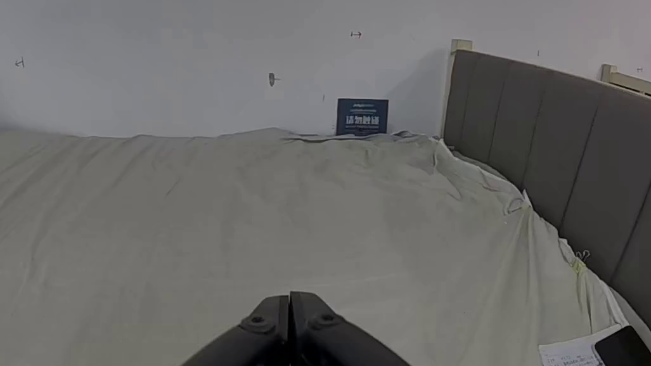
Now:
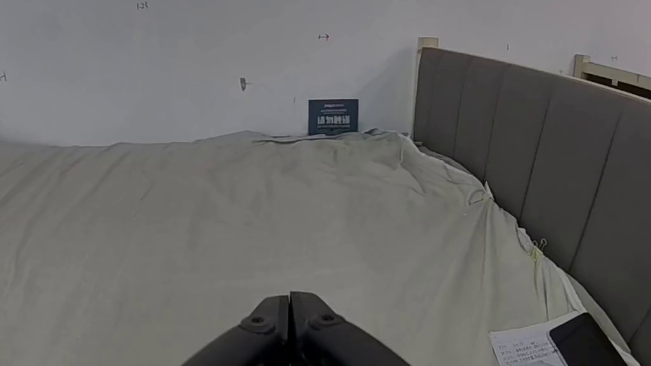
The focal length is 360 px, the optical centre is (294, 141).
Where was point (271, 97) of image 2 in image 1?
[299, 94]
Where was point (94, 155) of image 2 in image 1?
[114, 146]
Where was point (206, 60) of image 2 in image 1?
[234, 53]
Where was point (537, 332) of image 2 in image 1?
[583, 345]
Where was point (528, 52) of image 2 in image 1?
[557, 60]
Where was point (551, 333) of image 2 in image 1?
[596, 346]
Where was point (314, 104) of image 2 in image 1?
[343, 103]
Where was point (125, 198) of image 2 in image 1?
[149, 194]
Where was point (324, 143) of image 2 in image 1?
[353, 143]
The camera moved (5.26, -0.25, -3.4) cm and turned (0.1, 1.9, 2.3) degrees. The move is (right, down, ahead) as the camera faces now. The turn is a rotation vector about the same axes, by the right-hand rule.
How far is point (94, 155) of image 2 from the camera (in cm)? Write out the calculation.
Same point in image 1: (114, 146)
Lens distortion: too large to triangulate
Depth by eye ≈ 103.6 cm
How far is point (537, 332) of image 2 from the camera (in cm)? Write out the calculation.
Same point in image 1: (583, 345)
Lens distortion: too large to triangulate
Depth by eye ≈ 37.1 cm
